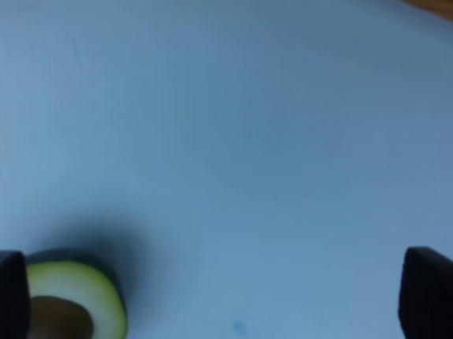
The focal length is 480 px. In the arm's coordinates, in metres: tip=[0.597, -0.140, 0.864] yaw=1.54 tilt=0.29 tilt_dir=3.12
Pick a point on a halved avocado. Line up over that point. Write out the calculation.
Halved avocado: at (77, 303)
Going straight down, the gripper lands at: (200, 184)
Offset right in the picture: about -0.055 m
Offset up in the picture: about -0.047 m
Picture right, in the arm's axes = (cos(yaw), sin(yaw)) = (cos(1.54), sin(1.54)) = (0.031, 1.000)
Picture up, in the arm's axes = (-sin(yaw), cos(yaw)) = (-1.000, 0.031)
Move = offset right * picture right + offset up * picture up = -0.055 * (0.031, 1.000) + (-0.047) * (-1.000, 0.031) = (0.045, -0.056) m
Goal = tip + move = (0.597, -0.140) + (0.045, -0.056) = (0.642, -0.196) m
Distance to move = sqrt(0.045^2 + (-0.056)^2) = 0.072 m
Lined up already (within 0.02 m)? 0.072 >= 0.02, so no
